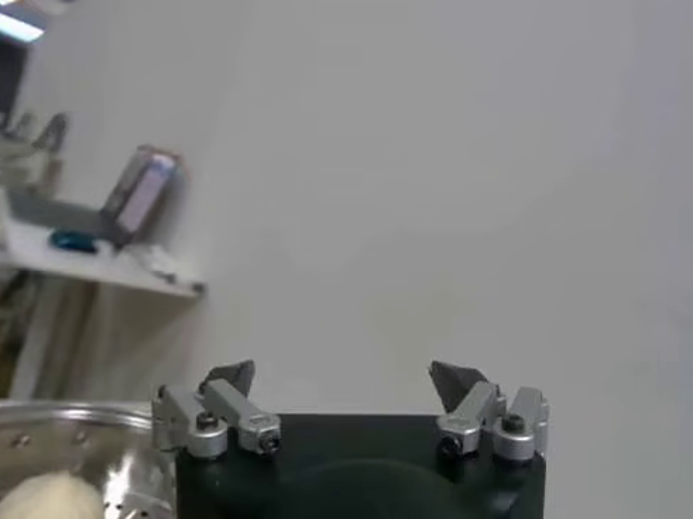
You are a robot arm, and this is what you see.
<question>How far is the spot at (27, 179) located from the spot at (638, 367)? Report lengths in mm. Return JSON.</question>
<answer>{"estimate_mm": 2330}</answer>
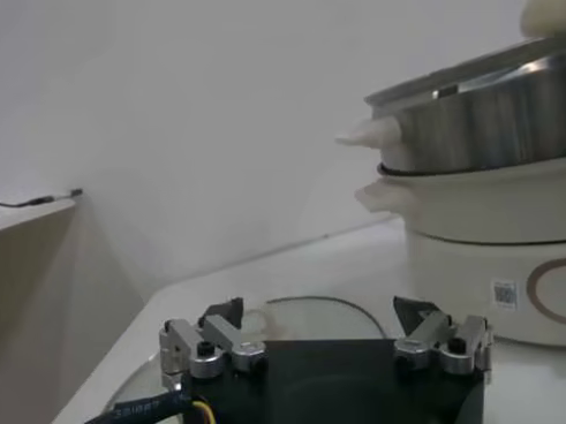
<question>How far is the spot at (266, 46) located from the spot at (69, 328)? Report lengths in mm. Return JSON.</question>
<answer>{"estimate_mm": 659}</answer>
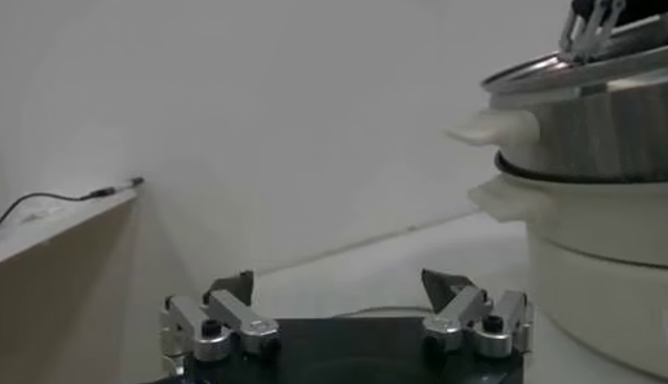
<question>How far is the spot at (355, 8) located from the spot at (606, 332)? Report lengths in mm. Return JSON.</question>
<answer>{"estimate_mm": 523}</answer>
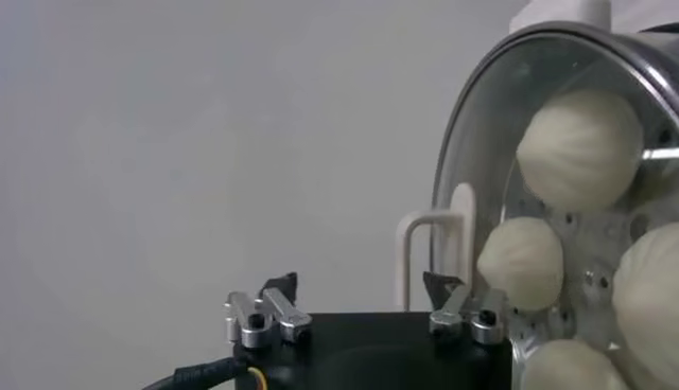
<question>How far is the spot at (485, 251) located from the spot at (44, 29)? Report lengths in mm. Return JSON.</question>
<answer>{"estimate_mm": 698}</answer>
